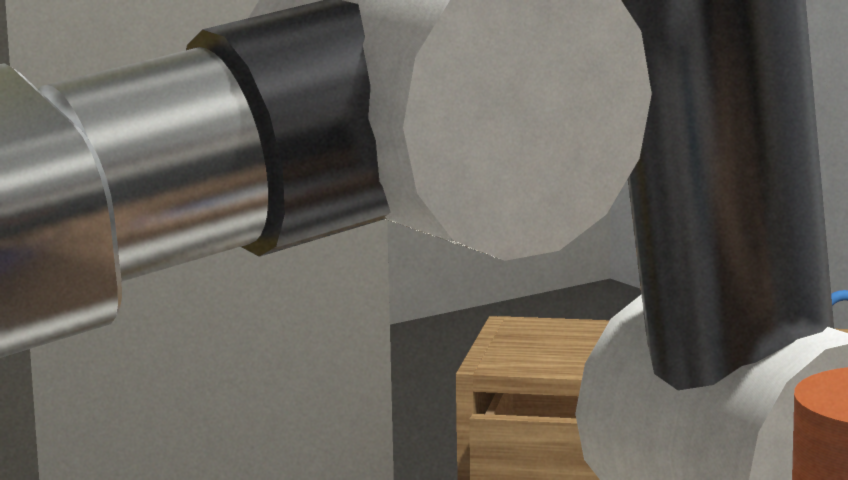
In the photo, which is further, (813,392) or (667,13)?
(667,13)

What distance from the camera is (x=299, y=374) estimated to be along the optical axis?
6.339ft

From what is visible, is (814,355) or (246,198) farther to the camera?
(814,355)

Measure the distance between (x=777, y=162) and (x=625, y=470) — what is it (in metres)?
0.135

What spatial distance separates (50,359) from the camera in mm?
1812

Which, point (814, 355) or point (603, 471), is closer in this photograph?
point (814, 355)

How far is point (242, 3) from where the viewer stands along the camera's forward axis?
1826mm

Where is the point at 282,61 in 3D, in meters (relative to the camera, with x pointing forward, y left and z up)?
(0.565, 0.039, 0.049)

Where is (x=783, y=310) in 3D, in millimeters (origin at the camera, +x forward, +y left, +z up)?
(702, -124, -24)

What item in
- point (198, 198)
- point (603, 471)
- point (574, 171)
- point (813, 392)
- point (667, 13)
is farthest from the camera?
point (603, 471)

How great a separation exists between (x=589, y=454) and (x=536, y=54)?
0.234 m

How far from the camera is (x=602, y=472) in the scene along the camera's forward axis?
767 millimetres

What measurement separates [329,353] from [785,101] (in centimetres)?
128.7

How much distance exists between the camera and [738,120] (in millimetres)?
677

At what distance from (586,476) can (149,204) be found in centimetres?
139.3

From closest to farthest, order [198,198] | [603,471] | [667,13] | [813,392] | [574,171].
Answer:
[813,392], [198,198], [574,171], [667,13], [603,471]

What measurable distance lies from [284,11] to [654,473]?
24.0cm

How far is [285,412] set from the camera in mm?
1934

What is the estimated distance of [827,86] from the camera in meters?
4.260

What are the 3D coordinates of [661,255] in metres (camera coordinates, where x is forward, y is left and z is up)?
(0.705, -0.082, -0.005)

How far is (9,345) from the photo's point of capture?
529 millimetres

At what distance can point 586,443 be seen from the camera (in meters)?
0.765

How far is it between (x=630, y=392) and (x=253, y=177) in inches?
9.00
